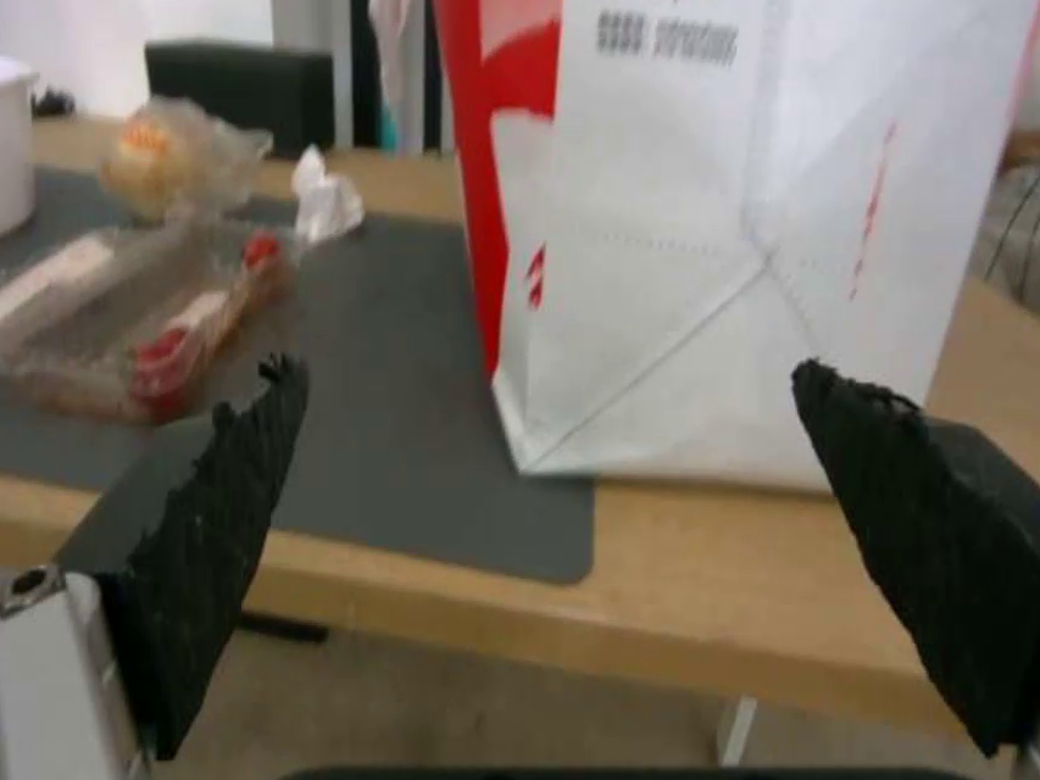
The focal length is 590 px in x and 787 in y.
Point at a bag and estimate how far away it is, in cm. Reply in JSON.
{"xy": [761, 185], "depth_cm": 25.4}
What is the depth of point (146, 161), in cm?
50.3
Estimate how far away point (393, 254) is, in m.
0.533
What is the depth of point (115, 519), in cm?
7.4
